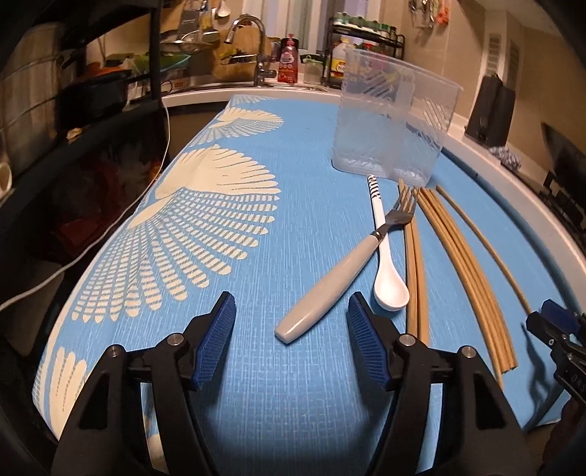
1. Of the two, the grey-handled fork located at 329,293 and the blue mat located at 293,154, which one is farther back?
the blue mat
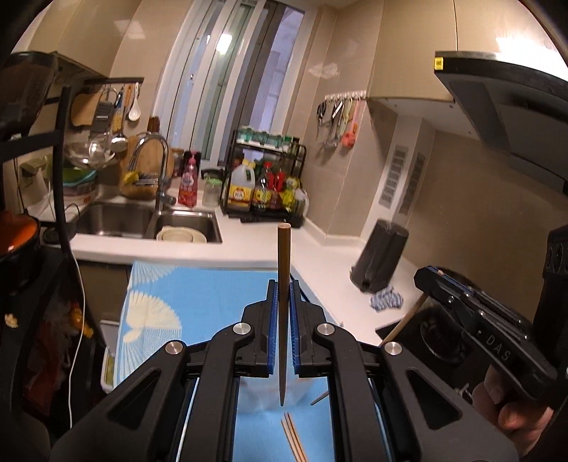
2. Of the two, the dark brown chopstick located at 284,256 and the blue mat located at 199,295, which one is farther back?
the blue mat
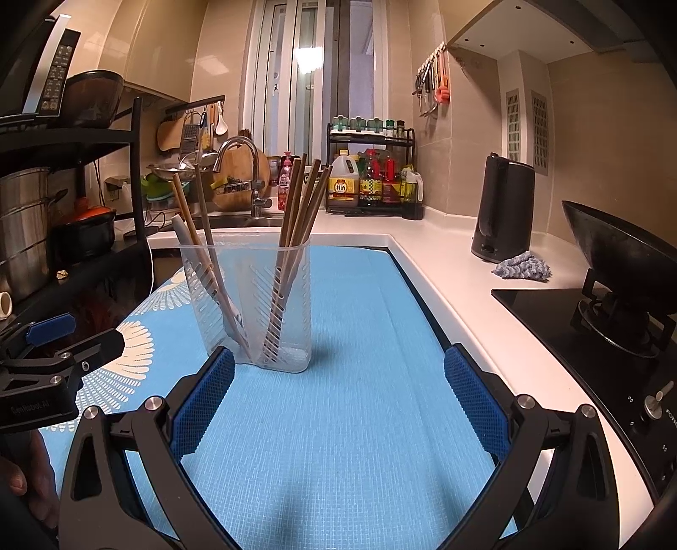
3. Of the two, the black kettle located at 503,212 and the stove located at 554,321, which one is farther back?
the black kettle
